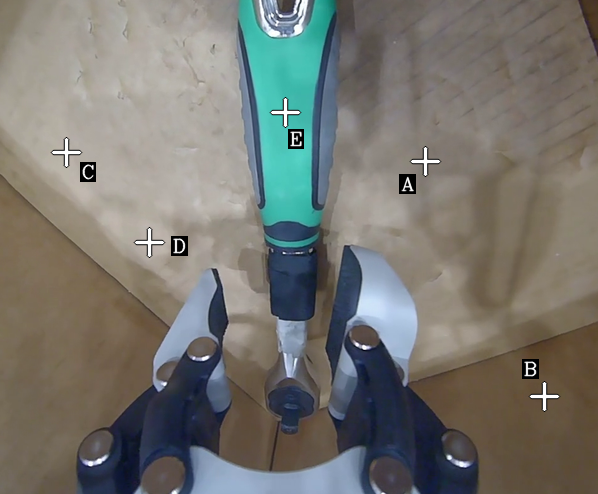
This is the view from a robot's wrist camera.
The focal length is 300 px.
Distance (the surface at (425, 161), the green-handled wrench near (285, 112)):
0.06 metres.
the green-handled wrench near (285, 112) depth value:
0.08 metres.
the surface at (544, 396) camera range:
0.13 metres.
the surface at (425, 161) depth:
0.12 metres.
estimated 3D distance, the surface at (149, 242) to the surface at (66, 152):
0.05 metres.
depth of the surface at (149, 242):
0.15 metres.
